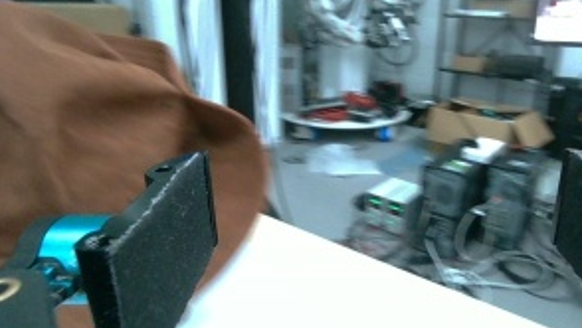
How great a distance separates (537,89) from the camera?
8.879ft

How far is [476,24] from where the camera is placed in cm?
310.1

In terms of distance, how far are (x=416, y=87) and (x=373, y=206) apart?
1865 mm

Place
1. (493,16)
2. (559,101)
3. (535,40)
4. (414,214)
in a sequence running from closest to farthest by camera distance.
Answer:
(535,40)
(414,214)
(559,101)
(493,16)

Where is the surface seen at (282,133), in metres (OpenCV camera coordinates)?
(-0.052, -0.217, 3.063)

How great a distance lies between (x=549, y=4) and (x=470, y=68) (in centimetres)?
148.5

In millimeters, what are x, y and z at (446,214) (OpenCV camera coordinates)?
(572, 186, 1529)

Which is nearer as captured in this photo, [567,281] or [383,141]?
[567,281]

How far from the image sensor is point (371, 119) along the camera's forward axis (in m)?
2.927

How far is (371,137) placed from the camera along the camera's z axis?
3.028 m

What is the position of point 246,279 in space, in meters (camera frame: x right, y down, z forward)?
(-0.047, 0.128, 0.484)

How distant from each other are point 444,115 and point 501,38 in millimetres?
1016

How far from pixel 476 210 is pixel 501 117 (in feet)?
3.696

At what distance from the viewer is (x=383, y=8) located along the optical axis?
2.959 metres

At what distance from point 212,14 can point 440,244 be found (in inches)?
45.22

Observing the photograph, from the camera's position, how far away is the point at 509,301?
4.619ft

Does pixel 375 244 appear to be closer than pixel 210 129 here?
No

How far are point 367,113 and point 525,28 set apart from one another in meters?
1.279

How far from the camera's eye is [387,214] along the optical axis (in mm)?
1773

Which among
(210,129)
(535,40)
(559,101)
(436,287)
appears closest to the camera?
(210,129)

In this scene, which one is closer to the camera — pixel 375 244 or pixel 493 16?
pixel 375 244

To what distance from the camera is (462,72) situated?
2.881m

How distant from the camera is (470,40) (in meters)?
3.166
